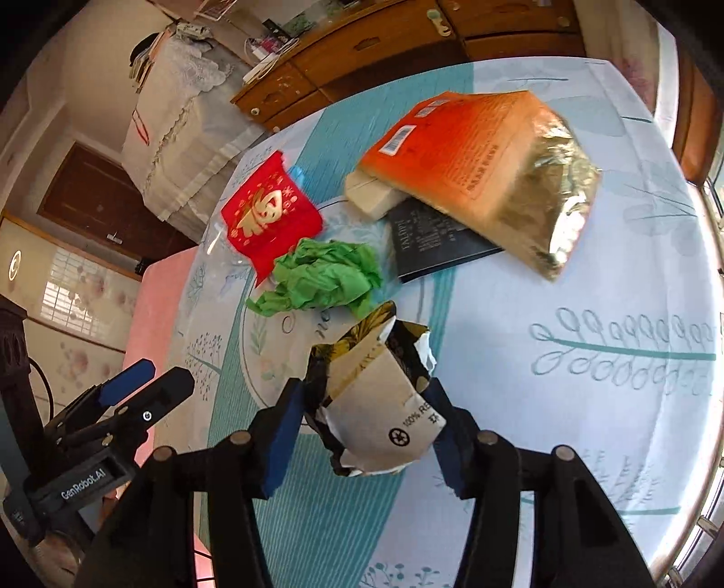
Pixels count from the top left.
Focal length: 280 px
- distant one of the spot at (x=207, y=462), the spot at (x=303, y=185): The spot at (x=303, y=185)
- depth offset the spot at (x=183, y=155) relative to the spot at (x=227, y=259): 63.6 cm
- the spot at (x=266, y=275) compared to the spot at (x=281, y=120), nearer: The spot at (x=266, y=275)
- camera-to-spot at (x=249, y=335) distance: 25.8 cm
- est. distance the spot at (x=227, y=259) to the spot at (x=207, y=462): 33.2 cm
